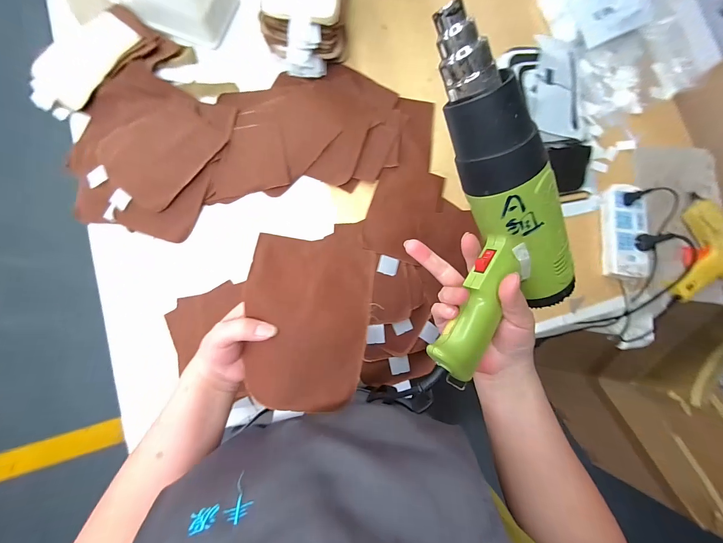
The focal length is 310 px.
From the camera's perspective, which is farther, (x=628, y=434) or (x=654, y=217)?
(x=628, y=434)

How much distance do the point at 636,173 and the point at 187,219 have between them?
90.2 cm

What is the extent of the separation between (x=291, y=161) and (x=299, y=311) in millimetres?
375

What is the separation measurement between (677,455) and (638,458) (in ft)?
0.591

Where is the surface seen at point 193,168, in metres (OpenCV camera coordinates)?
(-0.304, -0.185, 0.552)

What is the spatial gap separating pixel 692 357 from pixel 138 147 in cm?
134.3

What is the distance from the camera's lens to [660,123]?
2.473 feet

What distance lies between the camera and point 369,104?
60.9cm

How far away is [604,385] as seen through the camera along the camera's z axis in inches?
40.46

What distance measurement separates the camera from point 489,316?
276 mm

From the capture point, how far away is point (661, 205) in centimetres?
55.8

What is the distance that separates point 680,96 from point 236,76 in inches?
53.37

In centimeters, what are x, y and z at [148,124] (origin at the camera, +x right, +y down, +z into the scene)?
(-38.6, -26.7, 55.5)

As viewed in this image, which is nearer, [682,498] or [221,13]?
[221,13]

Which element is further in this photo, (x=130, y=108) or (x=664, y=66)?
(x=664, y=66)

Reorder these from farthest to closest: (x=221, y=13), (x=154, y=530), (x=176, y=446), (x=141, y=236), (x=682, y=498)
1. (x=682, y=498)
2. (x=221, y=13)
3. (x=141, y=236)
4. (x=176, y=446)
5. (x=154, y=530)

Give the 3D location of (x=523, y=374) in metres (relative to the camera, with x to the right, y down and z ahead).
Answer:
(0.160, 0.101, 0.302)

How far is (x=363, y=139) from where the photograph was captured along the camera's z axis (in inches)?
23.29

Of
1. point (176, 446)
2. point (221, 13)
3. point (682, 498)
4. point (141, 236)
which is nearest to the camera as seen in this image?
point (176, 446)

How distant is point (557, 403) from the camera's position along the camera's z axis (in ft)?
4.451

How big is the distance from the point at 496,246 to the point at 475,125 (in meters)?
0.108

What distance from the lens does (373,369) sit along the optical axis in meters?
0.537

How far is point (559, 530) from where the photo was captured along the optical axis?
282 millimetres
